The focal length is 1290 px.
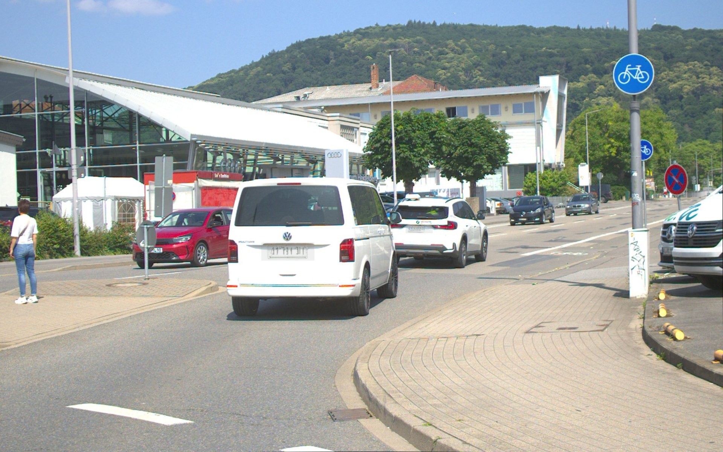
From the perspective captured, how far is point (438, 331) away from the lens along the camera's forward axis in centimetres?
1600

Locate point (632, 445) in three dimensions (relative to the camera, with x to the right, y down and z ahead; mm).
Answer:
(1641, 1339, 7750)

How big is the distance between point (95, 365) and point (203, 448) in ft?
17.8

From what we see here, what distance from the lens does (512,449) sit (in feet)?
25.4

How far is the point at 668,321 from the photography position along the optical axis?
14.1 meters

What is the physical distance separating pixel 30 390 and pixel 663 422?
612 cm

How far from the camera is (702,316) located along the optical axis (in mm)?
14466

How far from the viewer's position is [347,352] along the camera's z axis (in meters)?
14.3

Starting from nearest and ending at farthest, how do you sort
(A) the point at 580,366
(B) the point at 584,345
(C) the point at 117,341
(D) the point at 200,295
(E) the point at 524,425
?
1. (E) the point at 524,425
2. (A) the point at 580,366
3. (B) the point at 584,345
4. (C) the point at 117,341
5. (D) the point at 200,295

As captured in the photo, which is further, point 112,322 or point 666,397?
point 112,322

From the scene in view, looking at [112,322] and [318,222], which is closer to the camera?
[318,222]

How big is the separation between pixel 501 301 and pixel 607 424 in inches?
459

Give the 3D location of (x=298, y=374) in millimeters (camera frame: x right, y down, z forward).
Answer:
(-590, 1484, 12607)

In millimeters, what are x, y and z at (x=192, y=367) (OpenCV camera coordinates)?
(-1718, 1494, 13282)

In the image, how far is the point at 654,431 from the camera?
323 inches

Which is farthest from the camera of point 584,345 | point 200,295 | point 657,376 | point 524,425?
point 200,295

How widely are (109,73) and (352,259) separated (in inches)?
2491

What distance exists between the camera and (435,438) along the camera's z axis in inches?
325

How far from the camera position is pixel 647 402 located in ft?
30.6

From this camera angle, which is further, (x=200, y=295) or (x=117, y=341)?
(x=200, y=295)

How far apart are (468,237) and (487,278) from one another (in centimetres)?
289

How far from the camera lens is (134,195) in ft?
178

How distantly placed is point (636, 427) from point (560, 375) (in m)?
2.67
